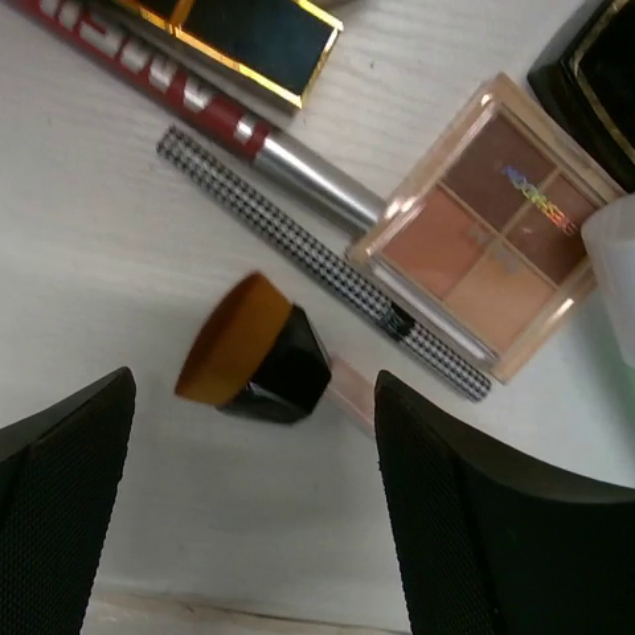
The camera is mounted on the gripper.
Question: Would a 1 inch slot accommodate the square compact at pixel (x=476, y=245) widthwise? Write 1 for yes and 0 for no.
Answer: 0

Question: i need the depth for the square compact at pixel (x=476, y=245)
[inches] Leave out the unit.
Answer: 6.2

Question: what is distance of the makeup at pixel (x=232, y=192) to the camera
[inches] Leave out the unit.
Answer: 6.0

